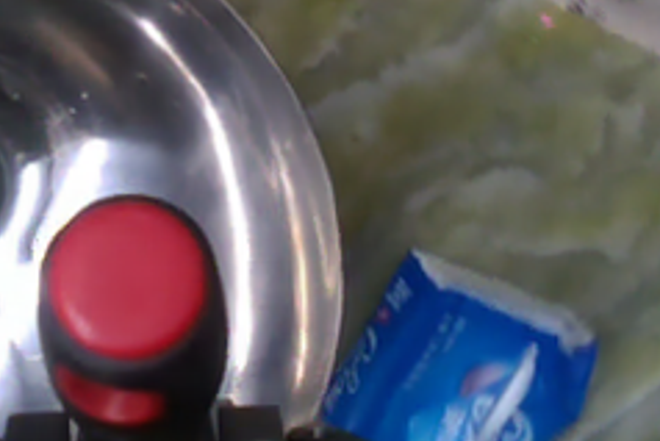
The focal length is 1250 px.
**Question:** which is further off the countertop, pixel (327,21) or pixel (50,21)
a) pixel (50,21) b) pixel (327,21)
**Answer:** a

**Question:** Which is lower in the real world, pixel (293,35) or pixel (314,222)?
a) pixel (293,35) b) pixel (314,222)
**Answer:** a

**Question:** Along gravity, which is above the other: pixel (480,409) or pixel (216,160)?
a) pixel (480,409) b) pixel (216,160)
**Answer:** b

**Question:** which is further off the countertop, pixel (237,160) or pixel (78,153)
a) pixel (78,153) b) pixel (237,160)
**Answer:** b

